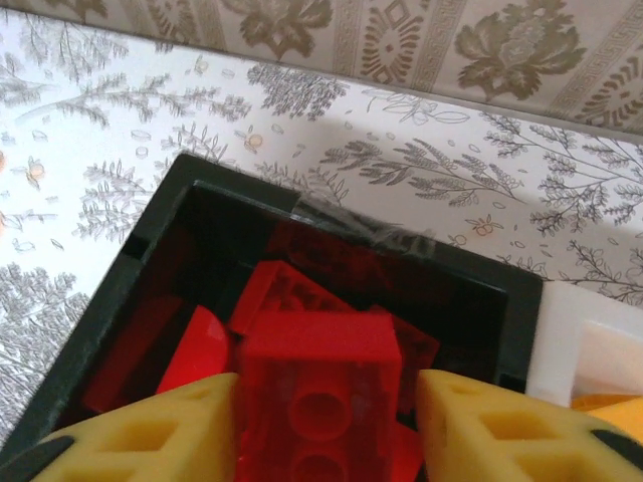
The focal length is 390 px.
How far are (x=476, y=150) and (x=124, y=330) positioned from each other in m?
0.198

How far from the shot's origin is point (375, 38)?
230 mm

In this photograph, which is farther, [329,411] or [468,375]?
[468,375]

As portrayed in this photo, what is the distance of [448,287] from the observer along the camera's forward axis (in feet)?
0.404

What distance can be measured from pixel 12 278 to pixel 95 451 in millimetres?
174

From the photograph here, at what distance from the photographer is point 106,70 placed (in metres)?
0.235

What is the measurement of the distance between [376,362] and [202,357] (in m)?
0.087

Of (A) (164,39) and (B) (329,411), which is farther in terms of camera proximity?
(A) (164,39)

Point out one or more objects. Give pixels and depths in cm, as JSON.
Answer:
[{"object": "square-edged red lego brick", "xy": [317, 386], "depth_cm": 8.2}, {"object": "matt black tray", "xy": [106, 306], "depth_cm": 10.7}, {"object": "white tray", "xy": [593, 351], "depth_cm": 11.9}]

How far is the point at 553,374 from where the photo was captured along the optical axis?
0.345ft

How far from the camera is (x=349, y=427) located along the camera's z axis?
83 millimetres

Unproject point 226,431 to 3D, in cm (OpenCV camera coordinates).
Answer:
(-2.0, 4.0, 8.1)

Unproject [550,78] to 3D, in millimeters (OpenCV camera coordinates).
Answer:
(132, -95, 227)

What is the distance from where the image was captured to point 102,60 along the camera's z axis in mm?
238

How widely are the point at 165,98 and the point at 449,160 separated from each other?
16.8 cm

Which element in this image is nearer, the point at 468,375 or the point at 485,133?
the point at 468,375

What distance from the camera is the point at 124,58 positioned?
0.239 metres

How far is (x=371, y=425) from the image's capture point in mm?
83
